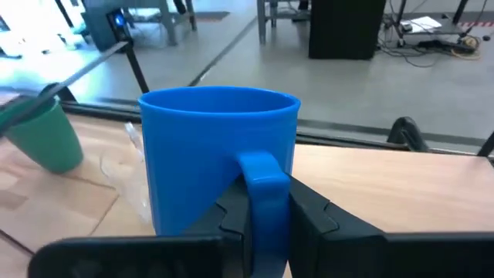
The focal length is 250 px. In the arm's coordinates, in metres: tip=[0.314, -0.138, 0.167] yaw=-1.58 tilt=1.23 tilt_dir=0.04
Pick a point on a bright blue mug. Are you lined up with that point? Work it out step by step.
Bright blue mug: at (220, 154)
Where the gripper would land, going straight down: (270, 180)
Offset right in the picture ≈ -0.019 m
Offset up in the picture ≈ 0.002 m
Picture right, in the arm's axes = (cos(yaw), sin(yaw)) = (cos(-1.58), sin(-1.58)) = (-0.009, -1.000)
Picture up, in the arm's axes = (-sin(yaw), cos(yaw)) = (1.000, -0.009)
Move = offset right × picture right + offset up × picture up = -0.019 × (-0.009, -1.000) + 0.002 × (1.000, -0.009) = (0.002, 0.019) m
Goal = tip + move = (0.314, -0.138) + (0.002, 0.019) = (0.316, -0.119) m
Distance to move = √(0.002² + 0.019²) = 0.019 m
Lined up (within 0.02 m)? 0.019 < 0.02, so yes
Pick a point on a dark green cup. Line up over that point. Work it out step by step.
Dark green cup: at (46, 135)
Where the gripper would land, going straight down: (270, 180)
Offset right in the picture ≈ -0.302 m
Offset up in the picture ≈ 0.193 m
Picture right, in the arm's axes = (cos(yaw), sin(yaw)) = (cos(-1.58), sin(-1.58)) = (-0.009, -1.000)
Picture up, in the arm's axes = (-sin(yaw), cos(yaw)) = (1.000, -0.009)
Move = offset right × picture right + offset up × picture up = -0.302 × (-0.009, -1.000) + 0.193 × (1.000, -0.009) = (0.196, 0.300) m
Goal = tip + move = (0.314, -0.138) + (0.196, 0.300) = (0.510, 0.162) m
Distance to move = √(0.196² + 0.300²) = 0.358 m
Lined up before the move (within 0.02 m)? 0.358 ≥ 0.02, so no
